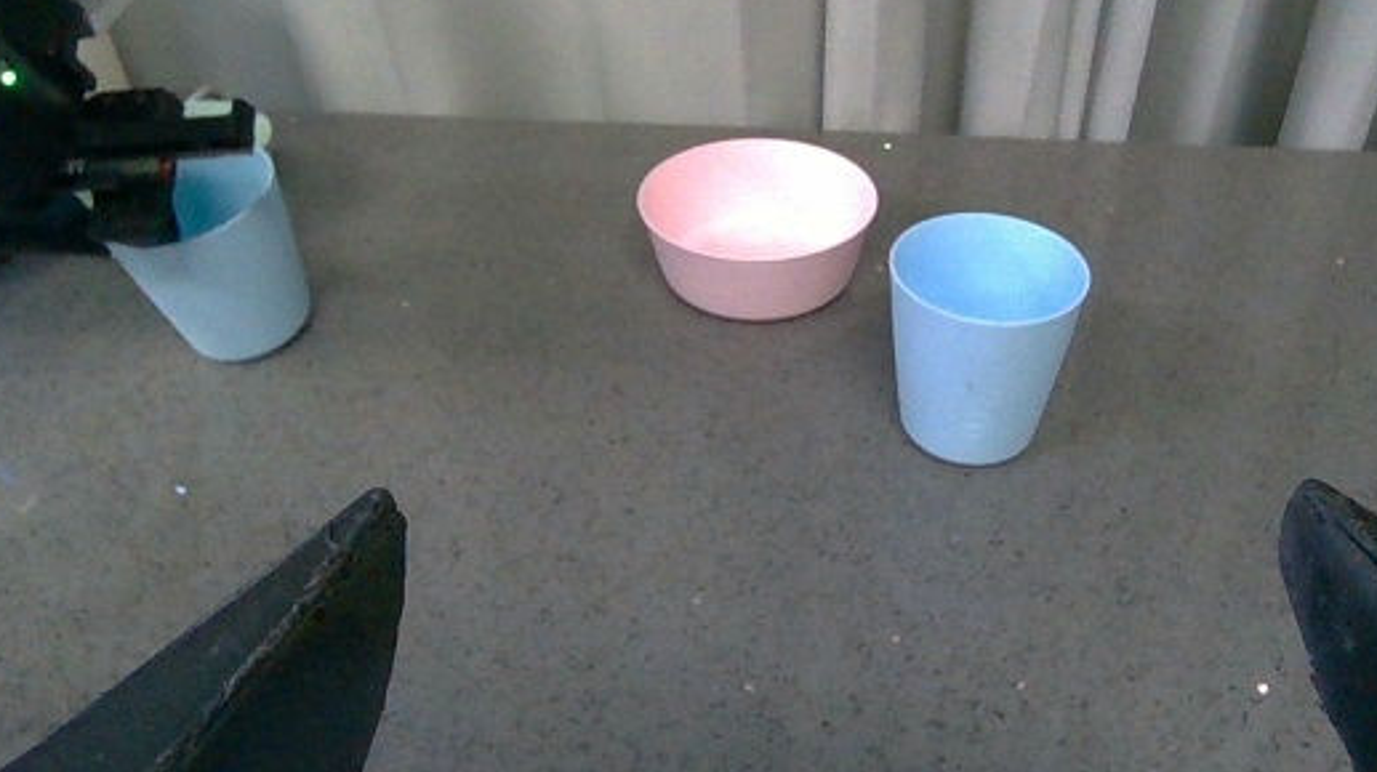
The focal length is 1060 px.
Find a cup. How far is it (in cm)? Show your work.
Position in the image: (992, 288)
Endpoints: (990, 214), (990, 464)
Size in the image = 464 − 214 = 250 px
Real size ≈ 10.4 cm
Depth = focal length × real size / size in the image = 1060 × 10.4 / 250 = 44.1 cm
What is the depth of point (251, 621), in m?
0.078
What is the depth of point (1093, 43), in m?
0.646
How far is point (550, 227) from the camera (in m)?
0.602
